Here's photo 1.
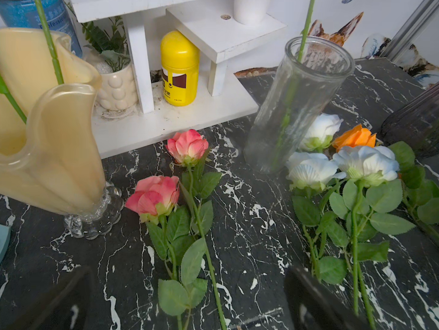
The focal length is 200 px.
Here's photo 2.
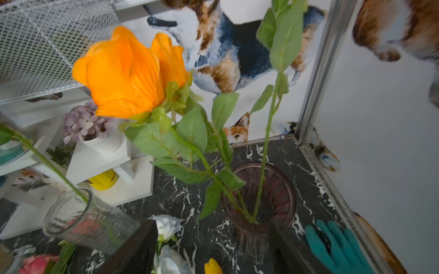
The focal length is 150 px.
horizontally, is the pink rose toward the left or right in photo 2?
Left
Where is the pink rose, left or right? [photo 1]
Left
